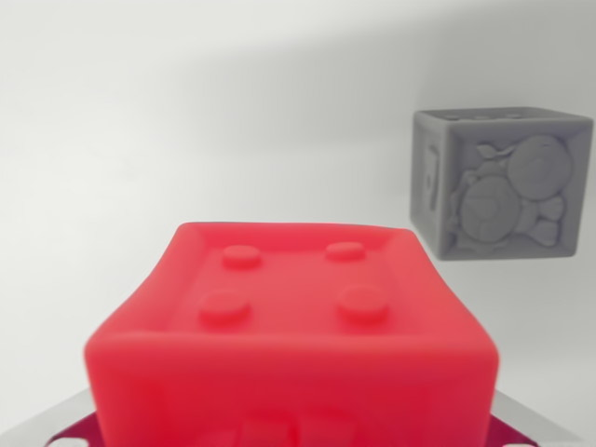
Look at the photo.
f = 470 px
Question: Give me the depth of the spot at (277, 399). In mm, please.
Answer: 65 mm

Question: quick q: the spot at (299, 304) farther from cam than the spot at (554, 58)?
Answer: no

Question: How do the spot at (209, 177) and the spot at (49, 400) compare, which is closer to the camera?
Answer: the spot at (209, 177)

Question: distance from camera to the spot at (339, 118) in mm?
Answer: 223 mm

